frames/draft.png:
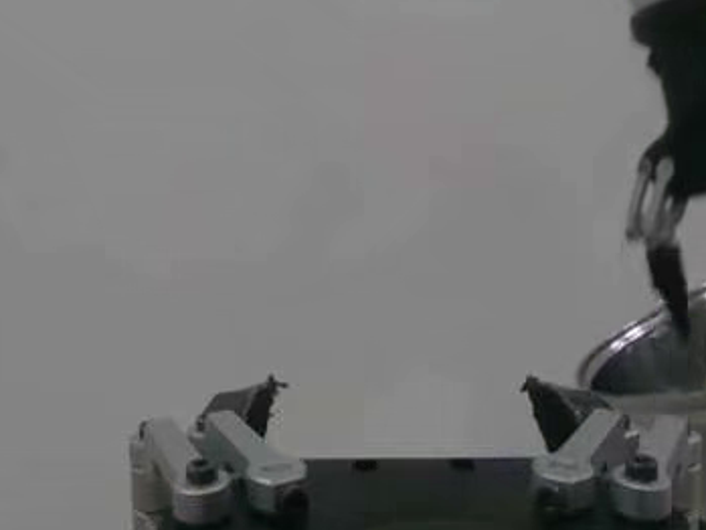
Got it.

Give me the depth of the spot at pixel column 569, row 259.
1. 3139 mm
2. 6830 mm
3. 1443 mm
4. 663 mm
4
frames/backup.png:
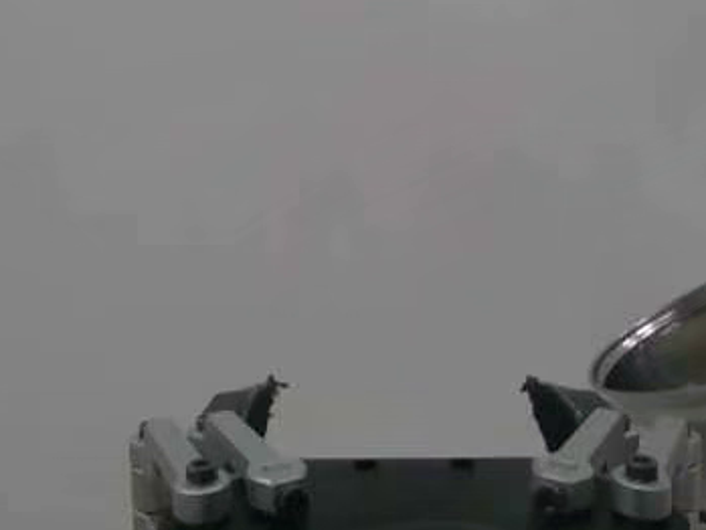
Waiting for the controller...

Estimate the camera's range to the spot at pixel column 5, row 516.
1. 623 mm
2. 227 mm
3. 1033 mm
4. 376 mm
1
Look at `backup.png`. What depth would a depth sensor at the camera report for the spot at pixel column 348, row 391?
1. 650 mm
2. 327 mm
1
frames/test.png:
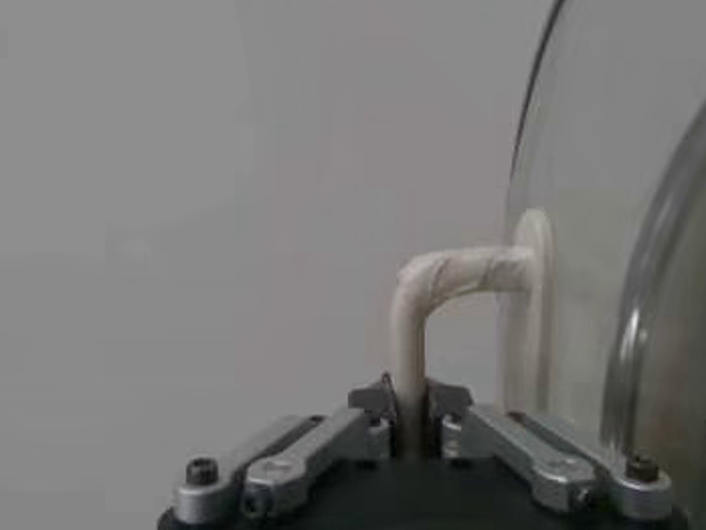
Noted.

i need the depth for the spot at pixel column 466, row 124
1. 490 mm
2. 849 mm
1
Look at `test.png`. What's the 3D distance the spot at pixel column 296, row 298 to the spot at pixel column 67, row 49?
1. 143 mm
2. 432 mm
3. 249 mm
3
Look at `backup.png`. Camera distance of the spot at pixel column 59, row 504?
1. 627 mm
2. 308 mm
1
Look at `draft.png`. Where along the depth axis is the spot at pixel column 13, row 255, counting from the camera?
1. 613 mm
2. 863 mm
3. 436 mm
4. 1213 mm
1
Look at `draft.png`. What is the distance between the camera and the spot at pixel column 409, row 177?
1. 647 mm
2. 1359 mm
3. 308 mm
1
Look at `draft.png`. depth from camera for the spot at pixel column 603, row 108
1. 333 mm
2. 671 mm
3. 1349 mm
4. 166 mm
2
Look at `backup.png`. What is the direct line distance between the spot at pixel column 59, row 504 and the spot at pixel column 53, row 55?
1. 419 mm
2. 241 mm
1
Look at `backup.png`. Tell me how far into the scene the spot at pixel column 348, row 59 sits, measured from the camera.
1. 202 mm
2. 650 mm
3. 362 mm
2
